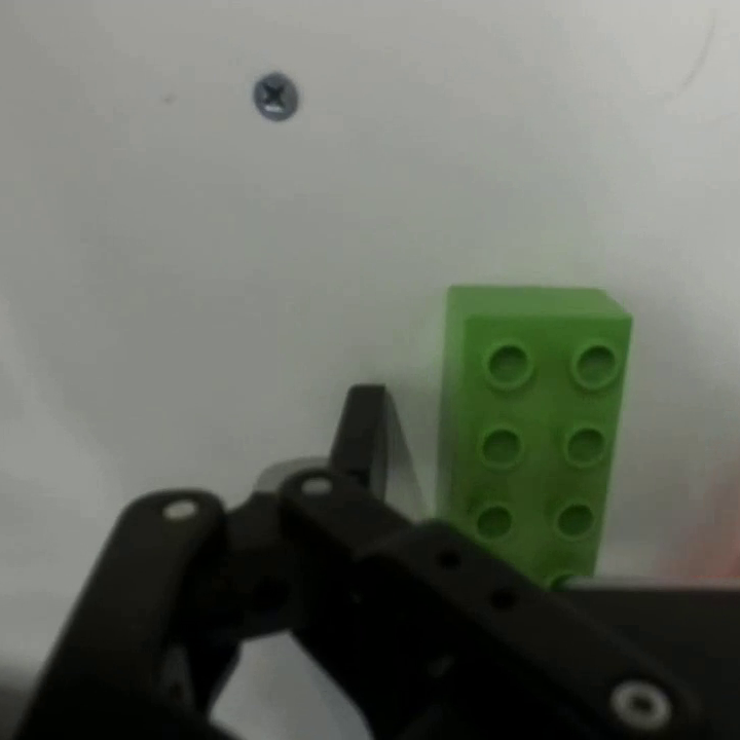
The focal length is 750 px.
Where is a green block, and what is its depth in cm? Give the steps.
Location: (540, 432)
Endpoints: (438, 430), (615, 440)
Size in the image = sqrt((615 - 438)^2 + (440 - 430)^2) = 177 px
Actual size: about 3.6 cm
Depth = focal length * actual size / size in the image = 750 * 3.6 / 177 = 15.3 cm
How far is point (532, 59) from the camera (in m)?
0.138
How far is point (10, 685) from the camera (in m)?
0.170
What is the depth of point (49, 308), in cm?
14.2
